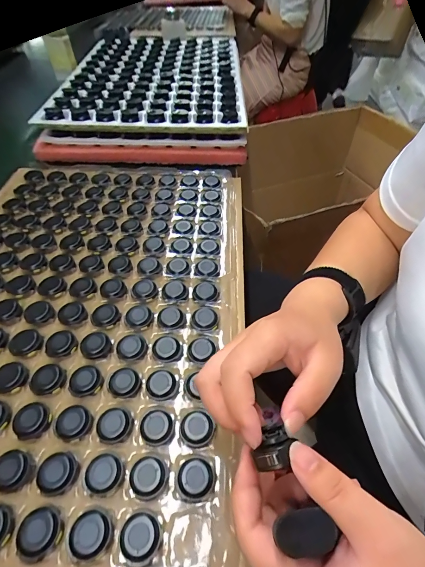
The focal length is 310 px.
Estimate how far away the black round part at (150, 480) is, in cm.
24.4
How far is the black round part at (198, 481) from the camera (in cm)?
24.4
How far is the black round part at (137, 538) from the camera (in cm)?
22.2
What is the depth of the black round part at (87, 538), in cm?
22.2
